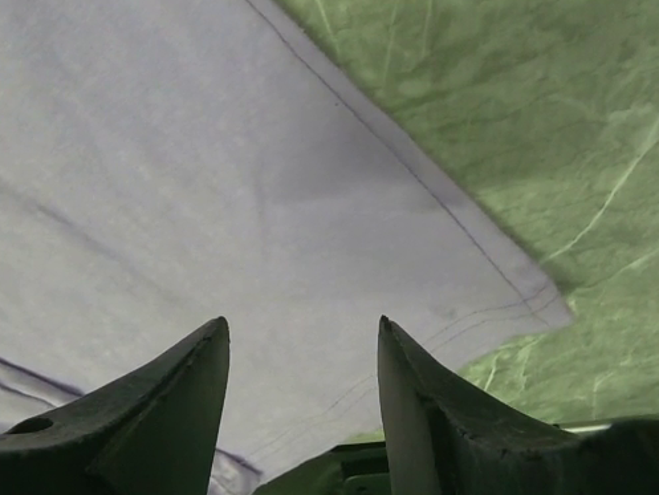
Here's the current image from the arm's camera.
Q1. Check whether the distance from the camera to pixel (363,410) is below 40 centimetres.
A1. yes

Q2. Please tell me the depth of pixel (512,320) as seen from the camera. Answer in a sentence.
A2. Seen from the camera, pixel (512,320) lies at a depth of 22.2 centimetres.

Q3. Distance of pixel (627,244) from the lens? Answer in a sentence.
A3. The depth of pixel (627,244) is 19.8 centimetres.

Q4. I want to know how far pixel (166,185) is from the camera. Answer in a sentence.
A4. In this image, the depth of pixel (166,185) is roughly 17.7 centimetres.

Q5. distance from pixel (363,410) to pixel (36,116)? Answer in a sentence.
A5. The distance separating pixel (363,410) and pixel (36,116) is roughly 19.2 centimetres.

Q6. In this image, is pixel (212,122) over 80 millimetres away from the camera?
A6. yes

